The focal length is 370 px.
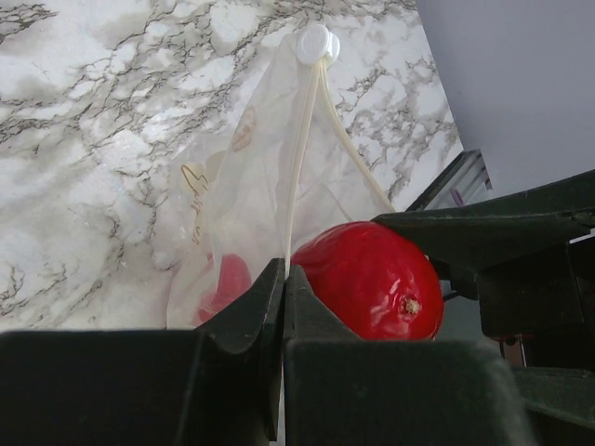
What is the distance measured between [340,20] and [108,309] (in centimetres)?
46.4

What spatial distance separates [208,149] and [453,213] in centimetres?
27.5

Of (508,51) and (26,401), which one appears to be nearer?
(26,401)

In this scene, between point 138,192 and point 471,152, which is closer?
point 138,192

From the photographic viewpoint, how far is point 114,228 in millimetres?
315

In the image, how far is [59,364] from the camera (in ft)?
0.102

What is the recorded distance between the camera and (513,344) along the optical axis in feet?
0.595

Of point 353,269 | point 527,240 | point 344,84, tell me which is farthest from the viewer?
point 344,84

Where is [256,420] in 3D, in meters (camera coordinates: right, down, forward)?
(-0.008, 0.036, 0.067)

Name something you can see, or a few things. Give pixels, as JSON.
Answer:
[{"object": "zipper", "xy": [298, 139]}, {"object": "white slider", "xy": [313, 44]}]

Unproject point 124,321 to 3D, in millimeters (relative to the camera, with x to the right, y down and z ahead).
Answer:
(-154, 83, 317)

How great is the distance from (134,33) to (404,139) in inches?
16.37

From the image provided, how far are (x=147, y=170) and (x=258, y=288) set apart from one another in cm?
26.9

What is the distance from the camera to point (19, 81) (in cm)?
27.6

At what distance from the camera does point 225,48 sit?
389 millimetres

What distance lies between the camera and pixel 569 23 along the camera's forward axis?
0.536 m

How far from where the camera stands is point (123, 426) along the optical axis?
2.8 centimetres

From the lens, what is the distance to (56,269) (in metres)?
0.287
